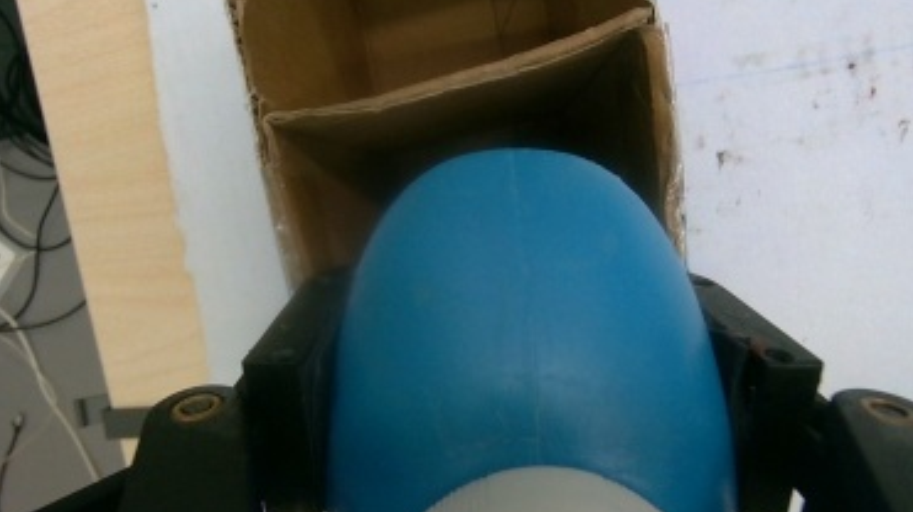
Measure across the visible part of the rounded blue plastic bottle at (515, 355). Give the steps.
True size ≈ 5.5 cm
Edges: (337, 357), (711, 354)
Size in the image = √((711 − 337)² + (357 − 354)²) = 374 px
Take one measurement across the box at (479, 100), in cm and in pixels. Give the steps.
True size ≈ 9.8 cm
Edges: (260, 129), (668, 76)
Size in the image = √((668 − 260)² + (129 − 76)²) = 411 px
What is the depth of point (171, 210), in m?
0.33
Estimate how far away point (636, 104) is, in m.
0.14
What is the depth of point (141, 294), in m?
0.34
